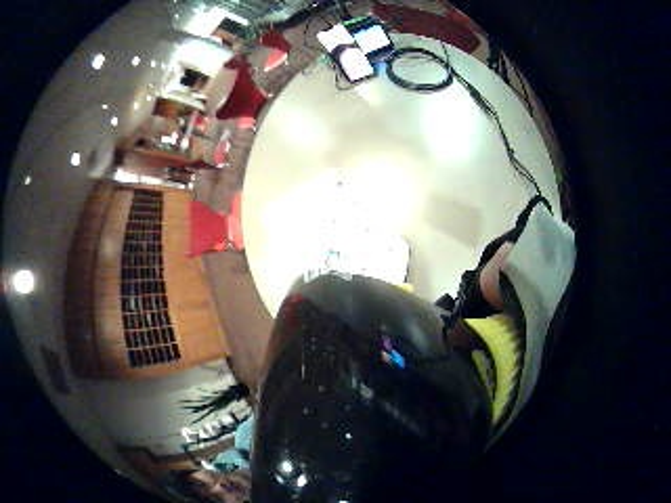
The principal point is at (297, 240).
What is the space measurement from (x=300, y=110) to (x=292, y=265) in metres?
0.445

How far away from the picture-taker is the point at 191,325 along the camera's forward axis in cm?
215.1

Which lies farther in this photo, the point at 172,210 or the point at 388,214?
the point at 172,210

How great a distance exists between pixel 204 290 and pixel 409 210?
3138 mm

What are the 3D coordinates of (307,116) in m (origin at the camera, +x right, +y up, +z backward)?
(0.026, 0.344, -0.378)

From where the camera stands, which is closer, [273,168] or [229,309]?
[273,168]

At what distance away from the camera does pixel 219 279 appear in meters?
2.382

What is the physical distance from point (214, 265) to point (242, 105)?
2281 millimetres

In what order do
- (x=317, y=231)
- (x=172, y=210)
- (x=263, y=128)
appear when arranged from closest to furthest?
(x=317, y=231) < (x=263, y=128) < (x=172, y=210)

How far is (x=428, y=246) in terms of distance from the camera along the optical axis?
216mm

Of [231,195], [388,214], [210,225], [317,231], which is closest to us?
[388,214]

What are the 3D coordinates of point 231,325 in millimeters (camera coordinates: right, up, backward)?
(-991, -1290, -2158)

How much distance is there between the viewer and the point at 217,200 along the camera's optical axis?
2.370 m

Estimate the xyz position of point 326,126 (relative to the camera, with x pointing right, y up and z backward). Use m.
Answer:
(0.069, 0.278, -0.341)

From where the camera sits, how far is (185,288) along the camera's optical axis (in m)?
2.395

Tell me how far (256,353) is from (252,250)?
75.26 inches

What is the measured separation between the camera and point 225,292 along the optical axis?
7.389ft

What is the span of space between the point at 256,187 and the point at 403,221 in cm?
42.8

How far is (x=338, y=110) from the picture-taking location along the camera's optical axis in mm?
317

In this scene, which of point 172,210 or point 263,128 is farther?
point 172,210

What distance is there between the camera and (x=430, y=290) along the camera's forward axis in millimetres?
210

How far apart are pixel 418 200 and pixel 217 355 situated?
3.123 m

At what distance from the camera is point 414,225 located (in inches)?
9.15
